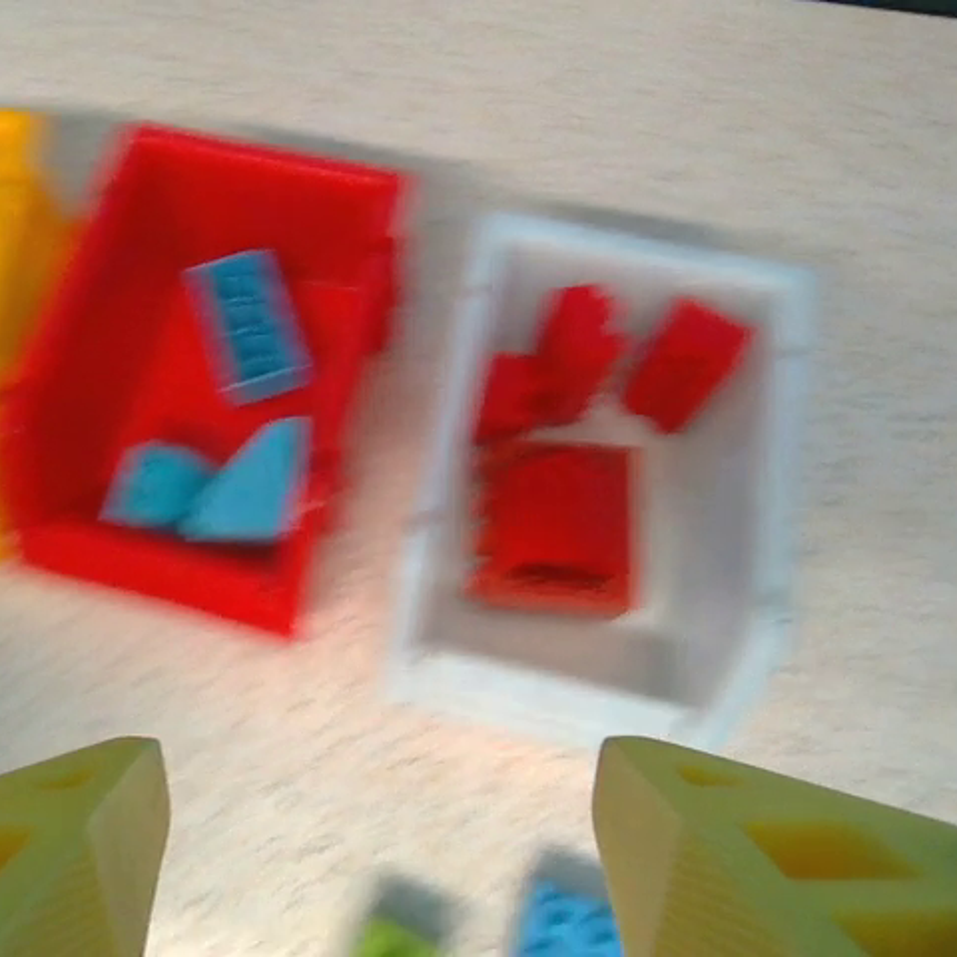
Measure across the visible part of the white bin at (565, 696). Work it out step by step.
True size ≈ 12.1 cm
Edges: (427, 447), (794, 522)
Apparent size = √((794 − 427)² + (522 − 447)²) = 375 px
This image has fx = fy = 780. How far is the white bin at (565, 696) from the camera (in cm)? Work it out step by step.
Depth = focal length × true size / apparent size = 780 × 12.1 / 375 = 25.2 cm
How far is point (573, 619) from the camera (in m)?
0.318
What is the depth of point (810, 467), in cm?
33.7
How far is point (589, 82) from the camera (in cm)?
41.0
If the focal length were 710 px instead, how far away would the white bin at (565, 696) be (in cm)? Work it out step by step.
Depth = focal length × true size / apparent size = 710 × 12.1 / 375 = 22.9 cm
